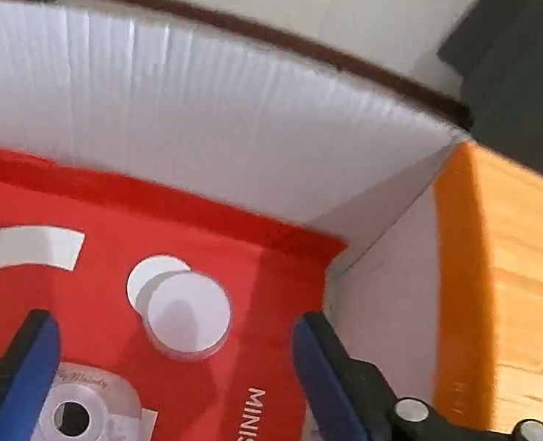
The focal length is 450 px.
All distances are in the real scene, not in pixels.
Operator: Judging from the image, how far is pixel x=12, y=364 from pixel x=241, y=301?
Robot: 6.2 inches
Operator: Could you check which is nearer to the camera, pixel x=241, y=301 or pixel x=502, y=193?
Robot: pixel x=241, y=301
Operator: Could you estimate how far pixel x=308, y=20 is from the camera?
Robot: 51.6 inches
Operator: Please compare pixel x=282, y=45 and pixel x=12, y=364 and say which is nearer to the camera.
Robot: pixel x=12, y=364
Operator: In this picture, how far from the camera is pixel x=514, y=395?
Robot: 10.4 inches
Operator: Determine whether pixel x=375, y=437 is located at a distance greater than 1 inch from the camera.
Robot: yes
